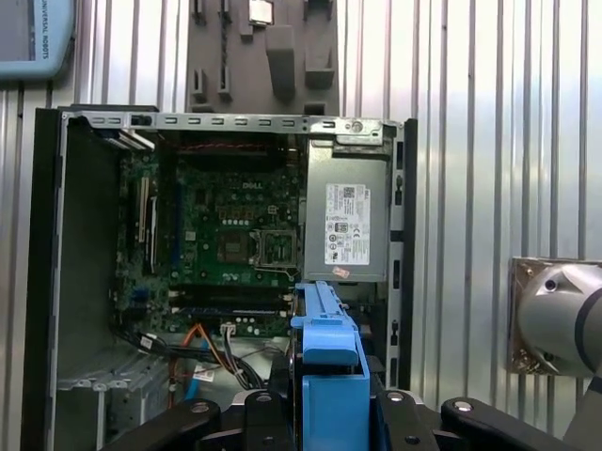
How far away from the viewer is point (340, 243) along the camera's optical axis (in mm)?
359

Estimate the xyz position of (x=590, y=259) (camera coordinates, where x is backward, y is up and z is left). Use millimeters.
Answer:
(-519, -42, -410)

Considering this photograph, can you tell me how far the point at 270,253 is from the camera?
49.5 centimetres

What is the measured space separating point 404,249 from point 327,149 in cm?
12.0

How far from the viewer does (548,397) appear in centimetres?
51.6

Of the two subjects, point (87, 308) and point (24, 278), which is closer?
point (87, 308)

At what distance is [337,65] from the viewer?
0.516m

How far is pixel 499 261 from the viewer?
0.520m

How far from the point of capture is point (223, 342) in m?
0.460

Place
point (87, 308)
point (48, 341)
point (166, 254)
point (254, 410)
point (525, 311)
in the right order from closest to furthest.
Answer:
point (254, 410) → point (48, 341) → point (87, 308) → point (166, 254) → point (525, 311)

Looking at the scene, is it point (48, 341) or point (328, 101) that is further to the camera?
point (328, 101)

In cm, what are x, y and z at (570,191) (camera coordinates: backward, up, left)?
(-52.2, 5.4, -38.4)

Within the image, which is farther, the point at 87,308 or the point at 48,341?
the point at 87,308

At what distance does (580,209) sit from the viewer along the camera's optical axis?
20.51 inches

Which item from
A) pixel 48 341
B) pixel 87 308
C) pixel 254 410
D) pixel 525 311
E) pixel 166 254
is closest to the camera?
pixel 254 410

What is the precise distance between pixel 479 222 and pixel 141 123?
0.445 metres

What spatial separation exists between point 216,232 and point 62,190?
0.192 meters

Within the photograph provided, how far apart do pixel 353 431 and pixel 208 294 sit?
0.401 m

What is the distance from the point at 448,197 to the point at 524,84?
198mm

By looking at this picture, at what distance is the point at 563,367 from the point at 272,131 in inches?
18.59

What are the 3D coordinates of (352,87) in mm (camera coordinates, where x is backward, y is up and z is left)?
(-526, 201, -76)

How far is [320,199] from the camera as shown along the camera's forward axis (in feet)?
1.181

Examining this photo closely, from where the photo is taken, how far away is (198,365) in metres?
0.453
